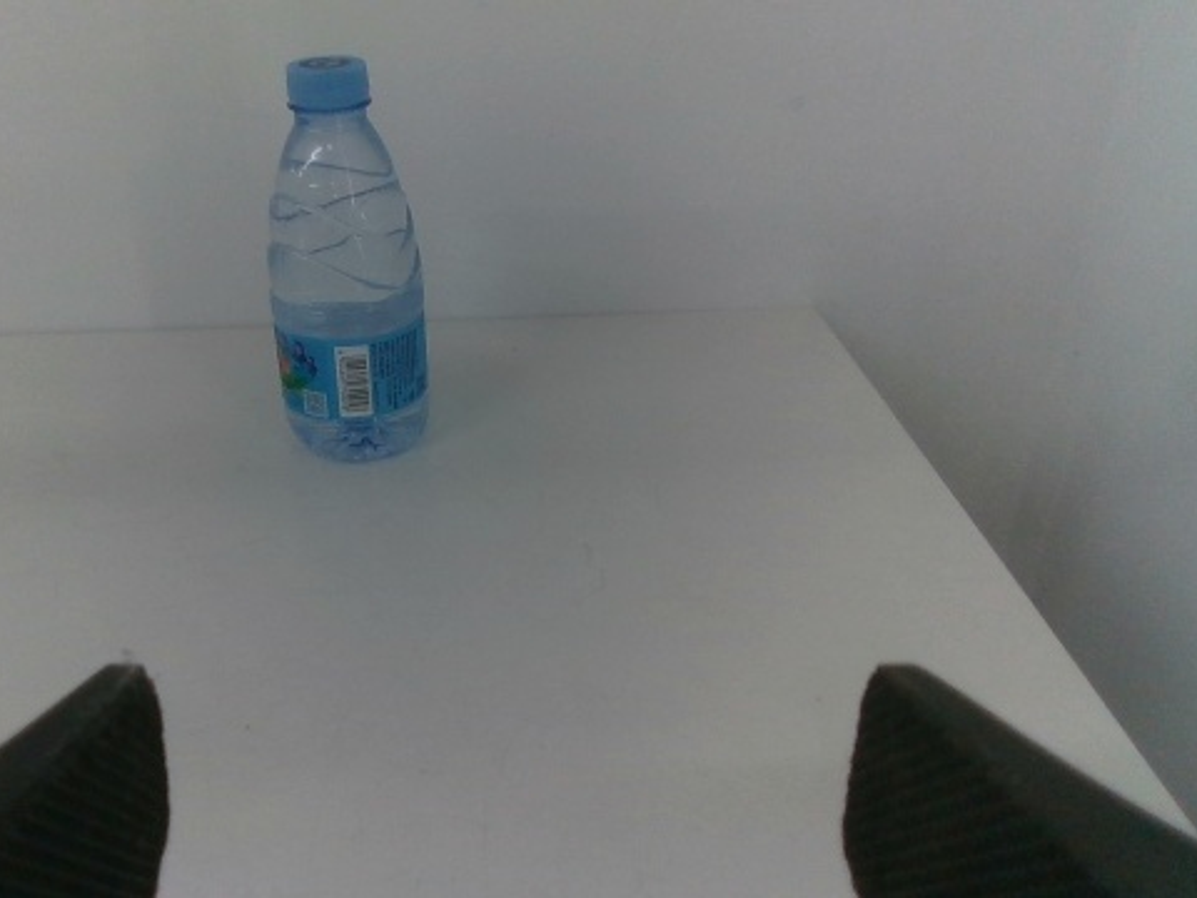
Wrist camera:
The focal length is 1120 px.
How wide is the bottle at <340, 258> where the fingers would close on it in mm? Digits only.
62

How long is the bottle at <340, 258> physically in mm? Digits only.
167

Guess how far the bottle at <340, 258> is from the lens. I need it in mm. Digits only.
461

